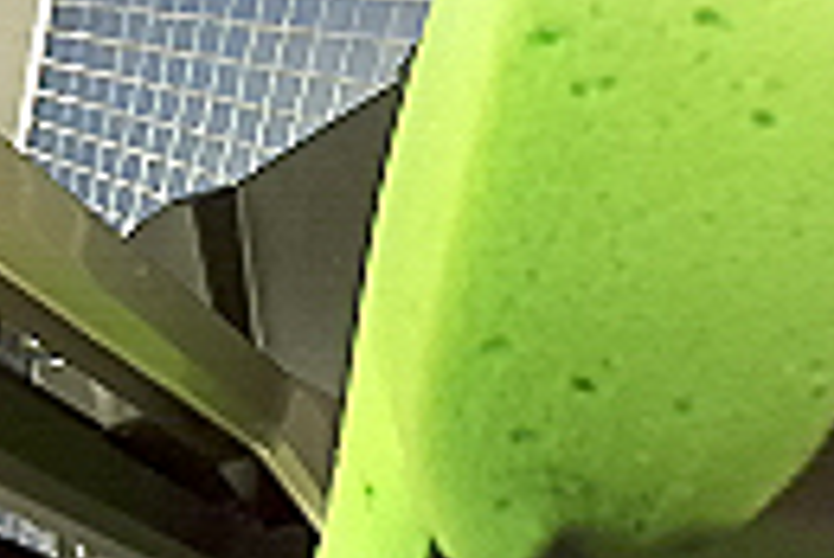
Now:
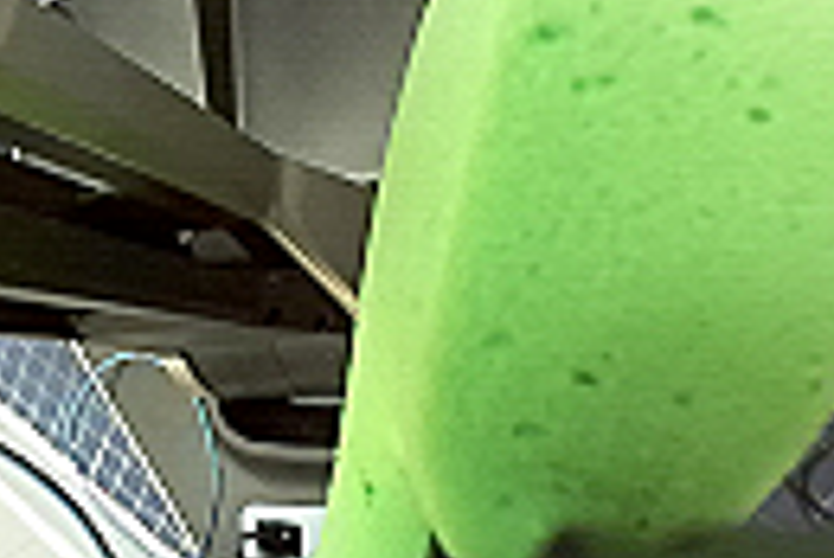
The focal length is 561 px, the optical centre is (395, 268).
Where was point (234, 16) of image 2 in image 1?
[244, 260]
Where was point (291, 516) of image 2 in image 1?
out of view
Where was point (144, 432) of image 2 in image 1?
out of view
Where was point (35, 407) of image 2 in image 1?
out of view
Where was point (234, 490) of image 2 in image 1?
out of view
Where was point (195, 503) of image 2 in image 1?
out of view
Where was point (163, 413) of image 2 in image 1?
out of view
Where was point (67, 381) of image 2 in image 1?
out of view
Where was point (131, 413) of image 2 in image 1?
out of view
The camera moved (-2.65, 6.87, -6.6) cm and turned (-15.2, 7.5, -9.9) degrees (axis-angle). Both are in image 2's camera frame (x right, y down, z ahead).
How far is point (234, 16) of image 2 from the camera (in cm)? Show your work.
In image 1: (244, 260)
Lens distortion: small
With the camera's turn undone = (244, 260) rotated by (15.2, -7.5, 9.9) degrees = (170, 68)
Shift in x = 170 - 234 = -64 px
Pixels from centre = 170 - 395 = -225 px
Depth = (focal length * move right - pixels from centre * move ahead) / shift = (561 * (-2.65) - (-225) * (-6.6)) / (-64) = (-1486.65 - 1485) / (-64) = -2971.65 / (-64) = 46.4 cm
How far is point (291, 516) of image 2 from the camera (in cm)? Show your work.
In image 1: out of view, so can't triangulate
Estimated depth ≈ 42.3 cm
